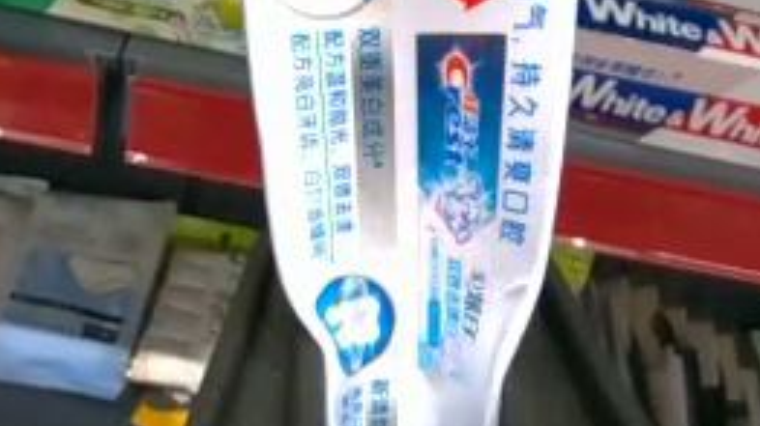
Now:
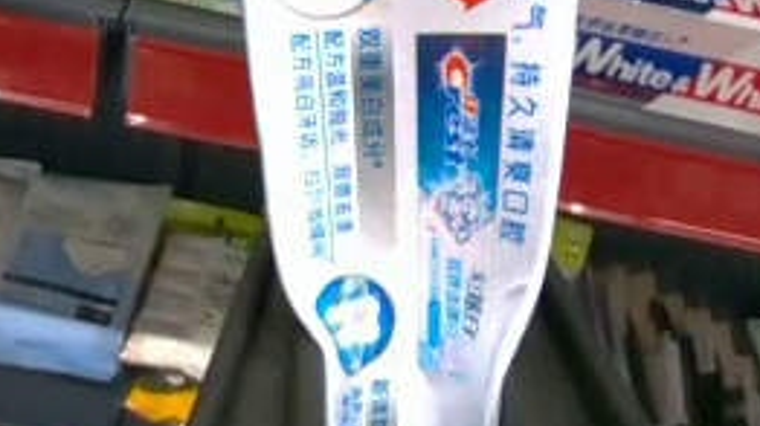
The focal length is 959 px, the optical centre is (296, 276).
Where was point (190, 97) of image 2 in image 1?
[189, 134]
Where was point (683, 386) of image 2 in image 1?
[686, 401]
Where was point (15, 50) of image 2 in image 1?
[17, 87]
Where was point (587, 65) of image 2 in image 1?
[582, 99]
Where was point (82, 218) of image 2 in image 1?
[88, 235]
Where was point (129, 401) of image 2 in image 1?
[135, 418]
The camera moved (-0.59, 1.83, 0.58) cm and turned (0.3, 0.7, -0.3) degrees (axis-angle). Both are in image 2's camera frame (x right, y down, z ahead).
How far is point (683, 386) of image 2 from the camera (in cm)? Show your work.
Same point in image 1: (686, 401)
Lens distortion: small
Corrected for the turn = (686, 401) rotated by (-0.3, -0.7, 0.3) degrees = (672, 407)
Parallax in y = 407 - 386 = 21 px
Pixels from centre = 407 - 276 = 131 px
Depth = (focal length * move down - pixels from centre * move ahead) / parallax = (959 * 1.83 - 131 * 0.58) / 21 = (1754.97 - 75.98) / 21 = 1678.99 / 21 = 80.0 cm
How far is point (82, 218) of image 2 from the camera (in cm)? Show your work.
Same point in image 1: (88, 235)
Lens distortion: small
Corrected for the turn = (88, 235) rotated by (-0.3, -0.7, 0.3) degrees = (76, 239)
Parallax in y = 239 - 218 = 21 px
Pixels from centre = 239 - 276 = -37 px
Depth = (focal length * move down - pixels from centre * move ahead) / parallax = (959 * 1.83 - (-37) * 0.58) / 21 = (1754.97 - (-21.46)) / 21 = 1776.43 / 21 = 84.6 cm
